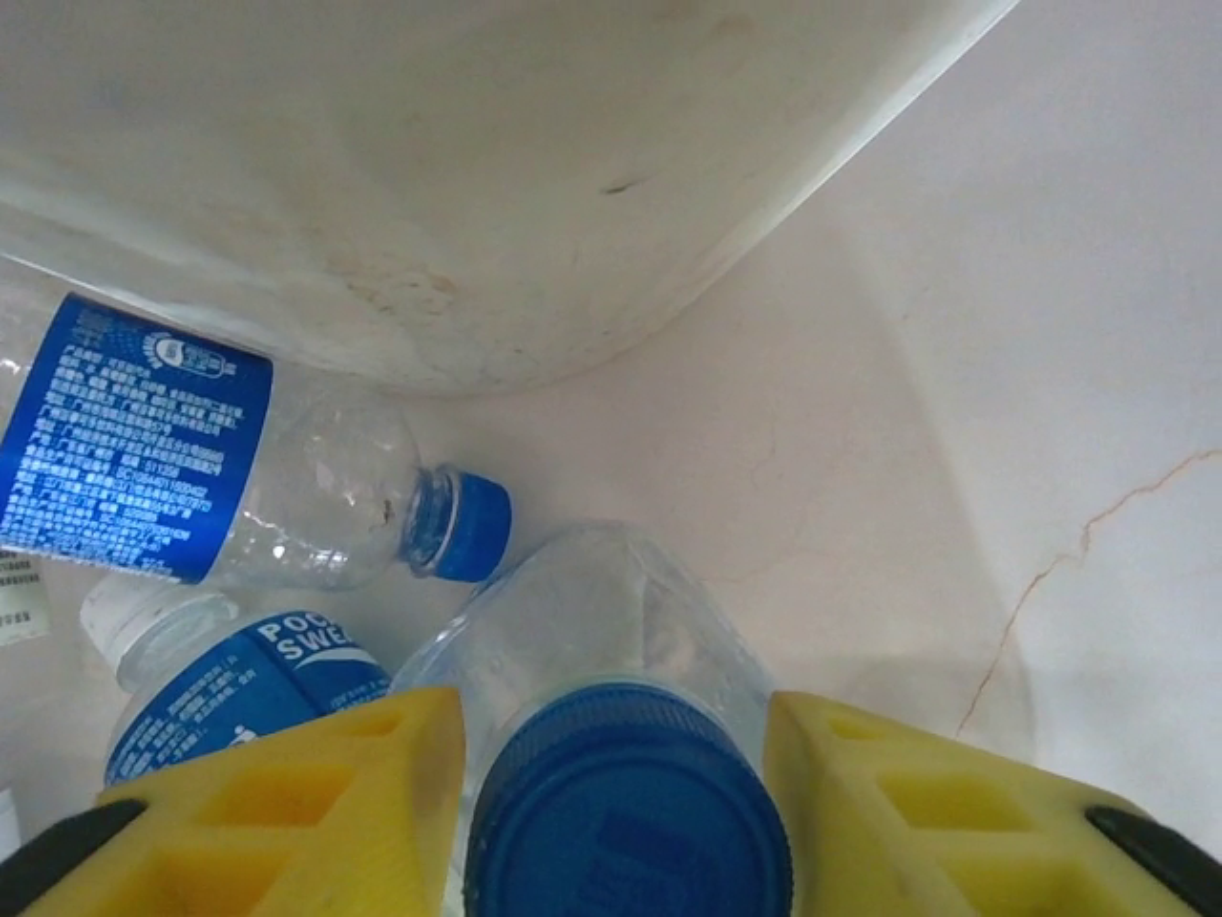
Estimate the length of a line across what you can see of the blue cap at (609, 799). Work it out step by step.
True size ≈ 2.8 cm
Opposite edges: (480, 799), (770, 799)
Size in the image = 770 − 480 = 290 px
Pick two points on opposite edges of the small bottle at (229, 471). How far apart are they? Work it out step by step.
True size ≈ 5.1 cm
Opposite edges: (193, 581), (267, 360)
Size in the image = √((267 − 193)² + (581 − 360)²) = 233 px
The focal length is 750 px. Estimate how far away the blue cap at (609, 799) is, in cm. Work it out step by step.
Depth = focal length × true size ÷ size in the image = 750 × 2.8 ÷ 290 = 7.2 cm
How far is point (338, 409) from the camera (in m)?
0.184
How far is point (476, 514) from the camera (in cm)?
20.5
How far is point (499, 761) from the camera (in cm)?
7.5
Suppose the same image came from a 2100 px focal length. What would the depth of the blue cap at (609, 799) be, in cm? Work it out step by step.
Depth = focal length × true size ÷ size in the image = 2100 × 2.8 ÷ 290 = 20.3 cm
